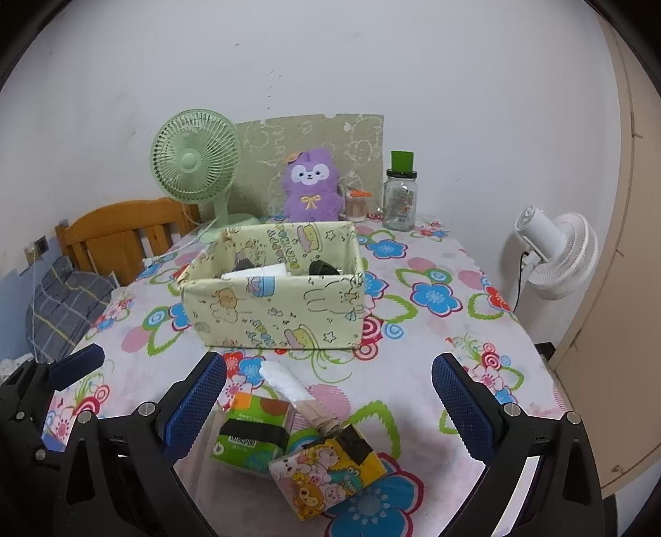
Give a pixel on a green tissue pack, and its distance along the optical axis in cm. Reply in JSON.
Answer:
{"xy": [254, 432], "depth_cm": 17.4}

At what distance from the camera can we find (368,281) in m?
0.398

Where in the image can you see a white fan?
[554,256]

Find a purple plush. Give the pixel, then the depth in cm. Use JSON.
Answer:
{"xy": [310, 186], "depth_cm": 55.6}

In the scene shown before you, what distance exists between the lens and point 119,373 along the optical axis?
237 mm

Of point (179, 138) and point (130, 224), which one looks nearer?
point (179, 138)

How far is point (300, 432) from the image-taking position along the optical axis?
19.8 centimetres

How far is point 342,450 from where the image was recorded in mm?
154

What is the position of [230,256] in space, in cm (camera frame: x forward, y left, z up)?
(35.9, 14.6, 3.9)

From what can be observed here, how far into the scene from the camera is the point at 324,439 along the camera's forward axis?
0.161m

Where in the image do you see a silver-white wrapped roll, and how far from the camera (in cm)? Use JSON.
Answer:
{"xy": [289, 382], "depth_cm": 22.1}

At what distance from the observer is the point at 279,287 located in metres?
0.230

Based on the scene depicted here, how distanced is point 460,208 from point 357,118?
15.43 inches

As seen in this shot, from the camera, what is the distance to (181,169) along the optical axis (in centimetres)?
42.2

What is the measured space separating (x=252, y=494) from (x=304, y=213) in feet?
1.741

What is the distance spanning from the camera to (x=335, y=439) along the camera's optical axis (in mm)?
158

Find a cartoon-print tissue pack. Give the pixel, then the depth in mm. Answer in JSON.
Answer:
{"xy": [329, 481], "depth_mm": 136}

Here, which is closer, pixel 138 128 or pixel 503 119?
pixel 503 119

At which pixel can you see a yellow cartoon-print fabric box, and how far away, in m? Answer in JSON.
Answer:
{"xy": [275, 293], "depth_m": 0.233}

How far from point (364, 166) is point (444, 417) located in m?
0.612

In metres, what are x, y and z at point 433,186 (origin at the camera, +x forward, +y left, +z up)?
(0.639, -0.295, 0.271)

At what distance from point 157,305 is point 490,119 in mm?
921
